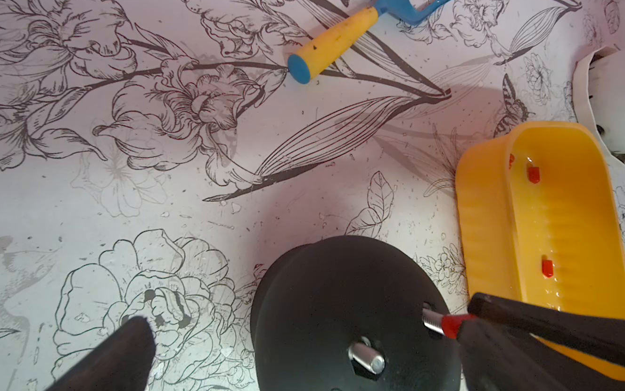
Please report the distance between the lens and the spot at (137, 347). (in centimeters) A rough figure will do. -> The spot at (137, 347) sits about 9 centimeters away.
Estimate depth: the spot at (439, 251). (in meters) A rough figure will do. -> Looks like 0.32 meters.
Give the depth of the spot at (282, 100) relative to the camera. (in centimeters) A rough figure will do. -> The camera is 26 centimeters from the spot at (282, 100).
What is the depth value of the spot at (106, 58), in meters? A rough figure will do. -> Roughly 0.20 meters from the viewpoint.
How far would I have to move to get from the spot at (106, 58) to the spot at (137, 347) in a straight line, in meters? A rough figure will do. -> It's about 0.19 meters.
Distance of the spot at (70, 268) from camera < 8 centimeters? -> nope
